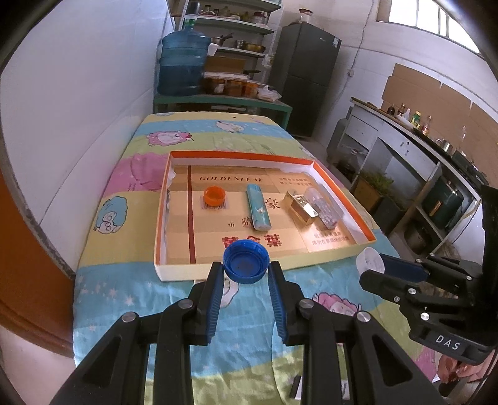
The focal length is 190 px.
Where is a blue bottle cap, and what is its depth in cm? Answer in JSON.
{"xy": [245, 261], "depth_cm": 12.7}
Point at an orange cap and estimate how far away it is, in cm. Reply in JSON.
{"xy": [213, 195], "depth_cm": 27.1}
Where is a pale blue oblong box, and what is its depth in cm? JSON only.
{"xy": [258, 207], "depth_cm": 26.5}
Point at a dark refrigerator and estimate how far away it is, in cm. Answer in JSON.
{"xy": [306, 78], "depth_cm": 163.7}
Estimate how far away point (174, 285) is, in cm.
17.7
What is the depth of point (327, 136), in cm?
211.8
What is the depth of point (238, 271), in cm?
12.1
